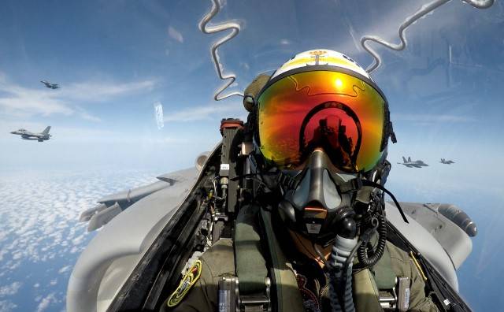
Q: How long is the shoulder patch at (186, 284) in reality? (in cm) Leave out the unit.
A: 9.9
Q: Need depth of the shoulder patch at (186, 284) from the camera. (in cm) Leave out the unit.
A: 50.0
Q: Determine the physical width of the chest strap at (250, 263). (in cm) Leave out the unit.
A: 5.5
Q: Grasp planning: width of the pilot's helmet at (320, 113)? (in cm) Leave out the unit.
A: 26.2
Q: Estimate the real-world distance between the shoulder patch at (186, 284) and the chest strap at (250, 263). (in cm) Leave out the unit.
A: 12.2
